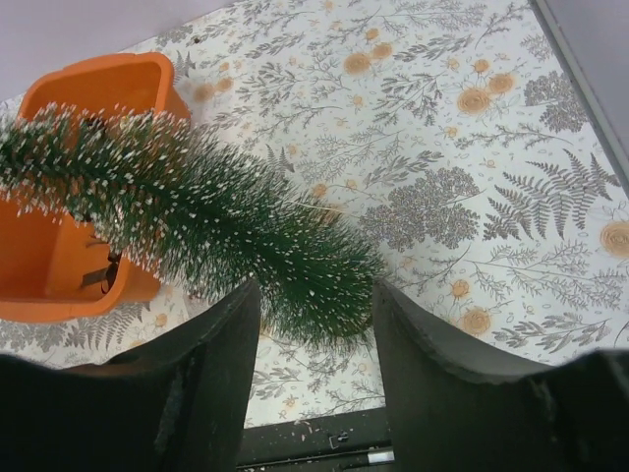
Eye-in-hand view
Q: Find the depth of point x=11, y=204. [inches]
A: About 22.6 inches
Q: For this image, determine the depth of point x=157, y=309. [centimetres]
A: About 54.6 centimetres
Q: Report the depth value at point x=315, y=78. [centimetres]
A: About 58.9 centimetres
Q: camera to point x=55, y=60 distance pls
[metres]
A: About 0.743 metres
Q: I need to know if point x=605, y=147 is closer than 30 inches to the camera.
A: Yes
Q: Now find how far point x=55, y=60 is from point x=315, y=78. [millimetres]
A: About 543 millimetres
